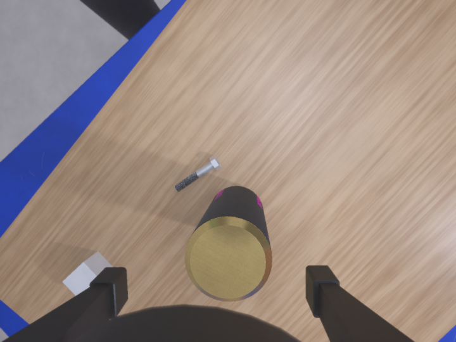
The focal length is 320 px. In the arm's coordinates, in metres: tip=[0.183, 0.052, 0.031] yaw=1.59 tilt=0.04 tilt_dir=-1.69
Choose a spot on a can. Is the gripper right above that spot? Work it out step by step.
Can: at (230, 247)
Where the gripper would land: (223, 249)
Error right in the picture ≈ 0.004 m
Error up in the picture ≈ 0.002 m
Picture right, in the arm's axes = (cos(yaw), sin(yaw)) = (cos(1.59), sin(1.59)) = (-0.019, 1.000)
Picture up, in the arm's axes = (-sin(yaw), cos(yaw)) = (-1.000, -0.019)
Move = error right * picture right + error up * picture up = 0.004 * (-0.019, 1.000) + 0.002 * (-1.000, -0.019) = (-0.002, 0.004) m
Goal = tip + move = (0.183, 0.052) + (-0.002, 0.004) = (0.181, 0.056) m
Length of the move = sqrt((-0.002)^2 + 0.004^2) = 0.004 m
Lined up (within 0.02 m)? 0.004 < 0.02, so yes
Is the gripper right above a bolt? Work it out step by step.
Bolt: at (199, 173)
Where the gripper would land: (223, 249)
Error right in the picture ≈ -0.033 m
Error up in the picture ≈ 0.032 m
Picture right, in the arm's axes = (cos(yaw), sin(yaw)) = (cos(1.59), sin(1.59)) = (-0.019, 1.000)
Picture up, in the arm's axes = (-sin(yaw), cos(yaw)) = (-1.000, -0.019)
Move = error right * picture right + error up * picture up = -0.033 * (-0.019, 1.000) + 0.032 * (-1.000, -0.019) = (-0.031, -0.034) m
Goal = tip + move = (0.183, 0.052) + (-0.031, -0.034) = (0.152, 0.018) m
Length of the move = sqrt((-0.031)^2 + (-0.034)^2) = 0.046 m
Lined up (within 0.02 m)? 0.046 >= 0.02, so no
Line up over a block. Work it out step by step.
Block: at (86, 273)
Where the gripper would land: (223, 249)
Error right in the picture ≈ -0.142 m
Error up in the picture ≈ -0.060 m
Picture right, in the arm's axes = (cos(yaw), sin(yaw)) = (cos(1.59), sin(1.59)) = (-0.019, 1.000)
Picture up, in the arm's axes = (-sin(yaw), cos(yaw)) = (-1.000, -0.019)
Move = error right * picture right + error up * picture up = -0.142 * (-0.019, 1.000) + (-0.060) * (-1.000, -0.019) = (0.063, -0.141) m
Goal = tip + move = (0.183, 0.052) + (0.063, -0.141) = (0.246, -0.089) m
Length of the move = sqrt(0.063^2 + (-0.141)^2) = 0.154 m
Lined up before the move (within 0.02 m)? 0.154 >= 0.02, so no
